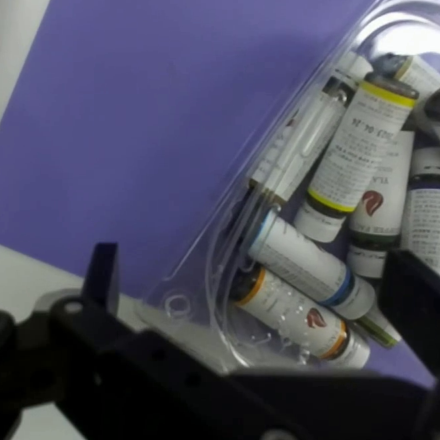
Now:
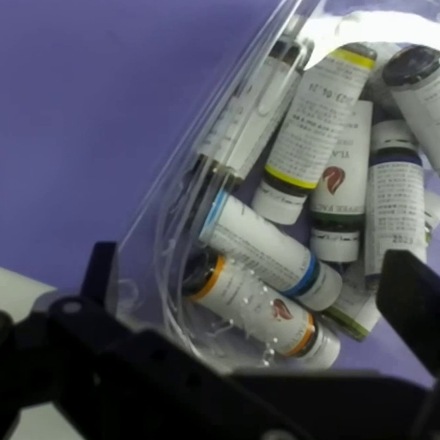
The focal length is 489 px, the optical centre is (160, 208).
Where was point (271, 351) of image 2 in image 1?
[306, 355]
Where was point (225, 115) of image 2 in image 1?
[277, 143]
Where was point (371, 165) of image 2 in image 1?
[409, 189]
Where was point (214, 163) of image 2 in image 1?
[263, 187]
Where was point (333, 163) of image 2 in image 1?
[372, 188]
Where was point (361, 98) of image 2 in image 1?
[402, 130]
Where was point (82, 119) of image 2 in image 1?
[143, 142]
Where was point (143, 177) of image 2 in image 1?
[196, 193]
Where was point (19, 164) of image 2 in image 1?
[87, 181]
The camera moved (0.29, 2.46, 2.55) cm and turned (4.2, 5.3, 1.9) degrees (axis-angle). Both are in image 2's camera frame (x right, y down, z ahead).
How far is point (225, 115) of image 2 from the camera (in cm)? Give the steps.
In image 1: (277, 143)
Lens distortion: small
With the camera's turn undone = (277, 143) rotated by (-4.2, -5.3, -1.9) degrees = (228, 177)
Shift in y = 177 - 115 = 62 px
Pixels from centre = 177 - 208 = -31 px
Depth = (focal length × move down - pixels from centre × move ahead) / shift = (489 × 2.46 - (-31) × 2.55) / 62 = (1202.94 - (-79.05)) / 62 = 1281.99 / 62 = 20.7 cm
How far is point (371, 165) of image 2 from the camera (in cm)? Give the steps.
In image 1: (409, 189)
Lens distortion: small
With the camera's turn undone = (409, 189) rotated by (-4.2, -5.3, -1.9) degrees = (354, 218)
Shift in y = 218 - 165 = 53 px
Pixels from centre = 218 - 208 = 10 px
Depth = (focal length × move down - pixels from centre × move ahead) / shift = (489 × 2.46 - 10 × 2.55) / 53 = (1202.94 - 25.5) / 53 = 1177.44 / 53 = 22.2 cm
